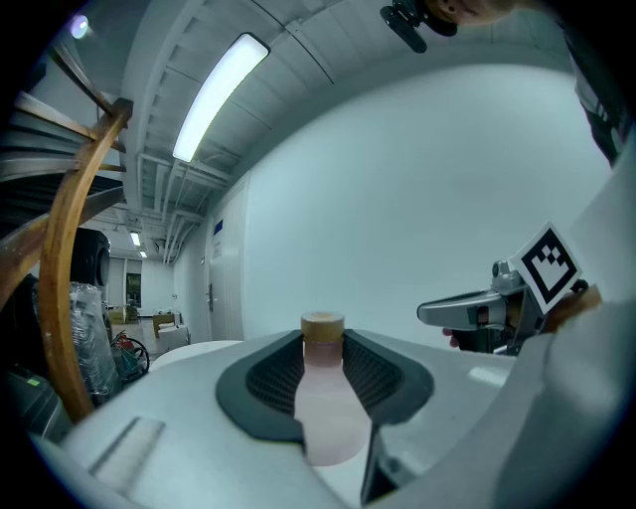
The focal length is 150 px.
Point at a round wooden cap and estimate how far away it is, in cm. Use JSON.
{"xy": [321, 327], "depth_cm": 9.1}
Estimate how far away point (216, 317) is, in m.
1.359
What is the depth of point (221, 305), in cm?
127.2
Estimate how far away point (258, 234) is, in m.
0.957
